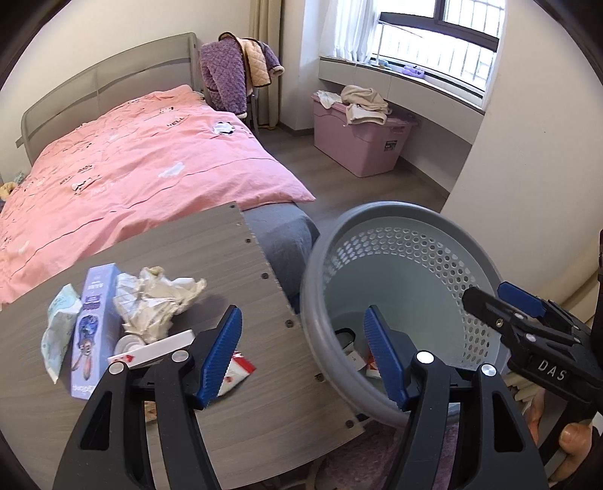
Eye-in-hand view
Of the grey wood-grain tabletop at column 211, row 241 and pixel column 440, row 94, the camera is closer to the grey wood-grain tabletop at column 211, row 241.
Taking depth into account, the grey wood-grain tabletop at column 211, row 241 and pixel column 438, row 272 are 0.32 metres apart.
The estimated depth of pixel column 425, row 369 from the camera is 0.07 metres.
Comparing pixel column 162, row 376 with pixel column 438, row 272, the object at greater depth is pixel column 438, row 272.
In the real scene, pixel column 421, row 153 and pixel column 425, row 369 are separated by 1.88 metres, point to point.
